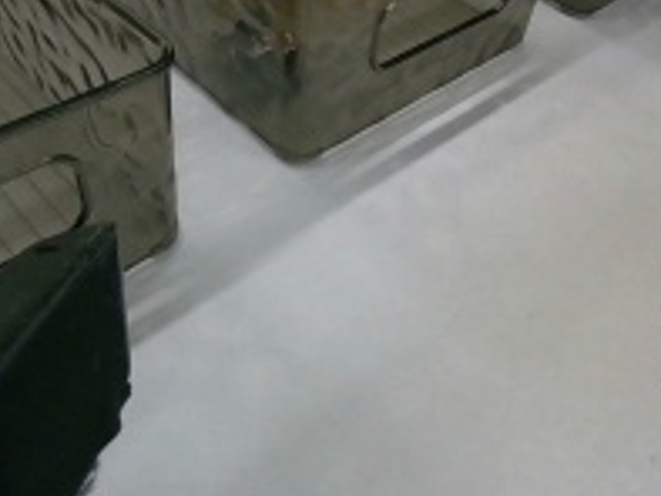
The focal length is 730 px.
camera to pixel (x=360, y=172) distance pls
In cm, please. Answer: 28.0 cm.
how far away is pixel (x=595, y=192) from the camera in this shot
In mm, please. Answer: 284 mm.
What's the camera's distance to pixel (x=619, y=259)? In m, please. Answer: 0.263 m.
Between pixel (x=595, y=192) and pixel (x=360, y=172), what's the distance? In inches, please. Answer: 3.7 in.
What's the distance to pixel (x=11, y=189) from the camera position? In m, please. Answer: 0.256 m.
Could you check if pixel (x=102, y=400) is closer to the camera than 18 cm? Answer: Yep.
